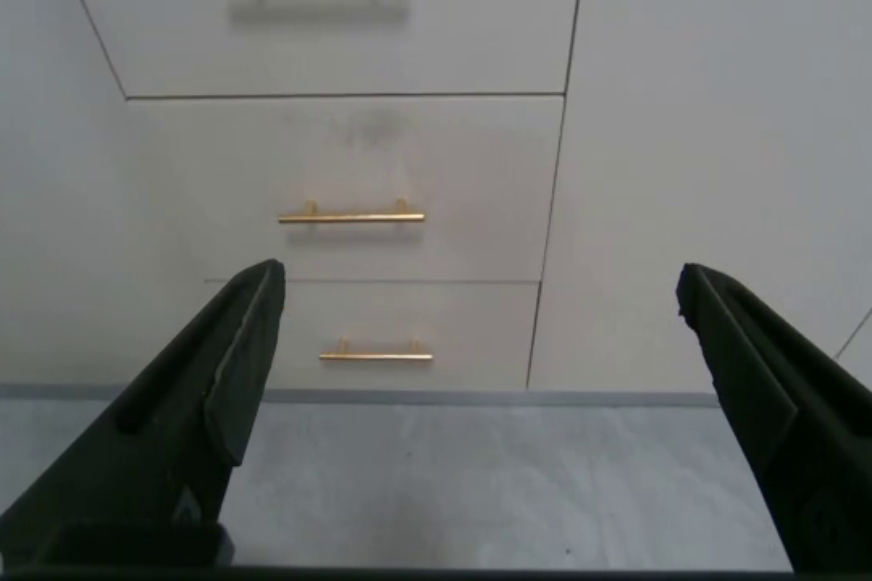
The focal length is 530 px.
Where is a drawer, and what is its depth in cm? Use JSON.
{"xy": [192, 47], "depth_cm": 45.3}
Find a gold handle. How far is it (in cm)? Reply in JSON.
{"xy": [310, 217], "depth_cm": 55.8}
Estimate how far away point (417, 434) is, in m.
0.77
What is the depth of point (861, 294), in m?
0.65
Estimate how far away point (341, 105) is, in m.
0.49
